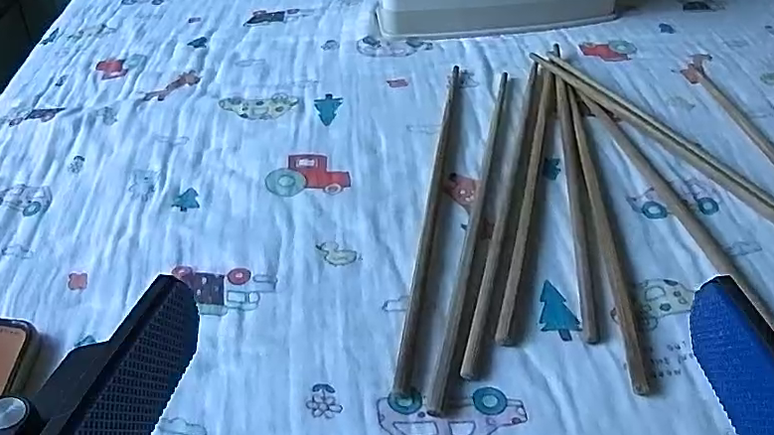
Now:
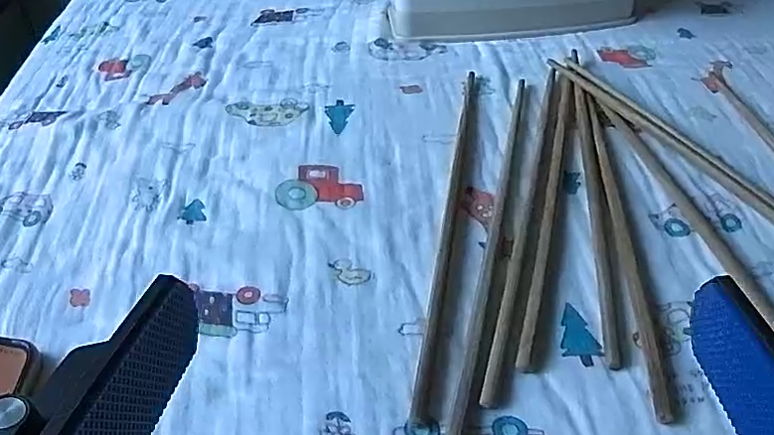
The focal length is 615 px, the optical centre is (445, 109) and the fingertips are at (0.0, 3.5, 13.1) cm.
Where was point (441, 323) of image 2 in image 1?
[424, 299]
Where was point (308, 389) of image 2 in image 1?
[295, 362]
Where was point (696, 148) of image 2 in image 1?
[673, 135]
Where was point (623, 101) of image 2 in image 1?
[603, 92]
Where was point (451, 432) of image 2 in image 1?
[433, 402]
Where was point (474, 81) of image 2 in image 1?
[458, 75]
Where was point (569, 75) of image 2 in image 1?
[551, 68]
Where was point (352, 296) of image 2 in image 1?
[338, 275]
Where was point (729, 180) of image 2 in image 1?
[706, 165]
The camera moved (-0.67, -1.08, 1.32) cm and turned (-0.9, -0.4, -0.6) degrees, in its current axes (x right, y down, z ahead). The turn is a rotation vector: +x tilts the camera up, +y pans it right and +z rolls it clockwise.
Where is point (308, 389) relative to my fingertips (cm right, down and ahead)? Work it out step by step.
In image 1: (295, 362)
Lens distortion: too large to triangulate
Depth ≈ 21.8 cm
Right of the camera ≈ -5.4 cm
Down from the camera ≈ 11.0 cm
Offset = (right, down, depth) − fingertips = (-5.4, 11.0, 21.8) − (0.0, 3.5, 13.1) = (-5.4, 7.5, 8.7) cm
If I closed now, would that point be between the fingertips? no
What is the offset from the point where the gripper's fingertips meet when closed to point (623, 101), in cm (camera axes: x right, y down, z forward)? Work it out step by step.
In image 1: (603, 92)
Lens distortion: small
Without the rotation = (603, 92) rotated by (0.9, 0.4, 0.6) degrees = (608, 84)
Shift in y = 84 − 101 = -17 px
Pixels from centre = 84 − 109 = -25 px
Depth = (focal length × move down − pixels from centre × move ahead) / shift = (615 × (-1.08) − (-25) × 1.32) / (-17) = (-664.2 − (-33)) / (-17) = -631.2 / (-17) = 37.1 cm
Right of the camera ≈ 11.1 cm
Down from the camera ≈ -0.5 cm
Offset = (right, down, depth) − fingertips = (11.1, -0.5, 37.1) − (0.0, 3.5, 13.1) = (11.1, -4.0, 24.0) cm
If I closed now, would that point be between the fingertips? no
